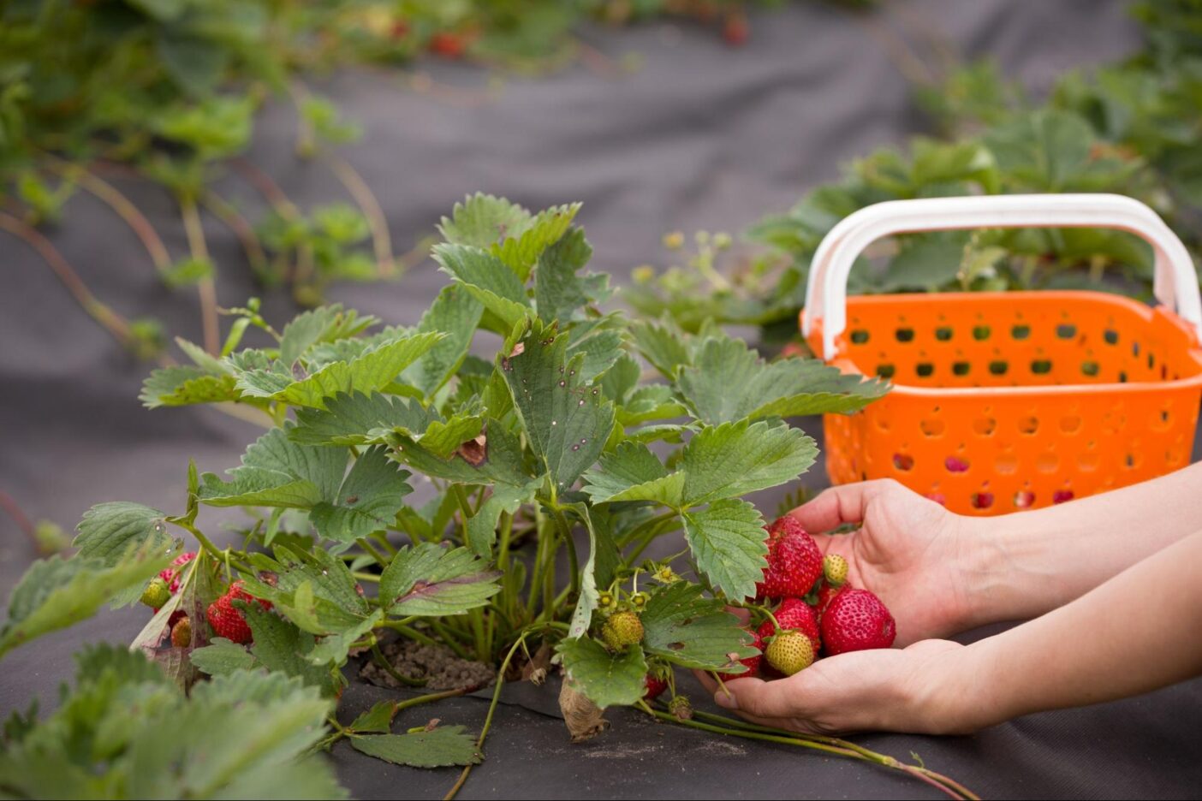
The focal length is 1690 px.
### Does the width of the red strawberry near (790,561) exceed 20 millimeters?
Yes

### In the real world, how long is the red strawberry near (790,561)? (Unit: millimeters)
46 millimeters

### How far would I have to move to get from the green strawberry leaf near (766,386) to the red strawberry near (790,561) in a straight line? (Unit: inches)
4.2 inches

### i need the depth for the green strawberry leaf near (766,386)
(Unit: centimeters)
101.6 centimeters

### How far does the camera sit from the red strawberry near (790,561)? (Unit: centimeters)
99.0 centimeters

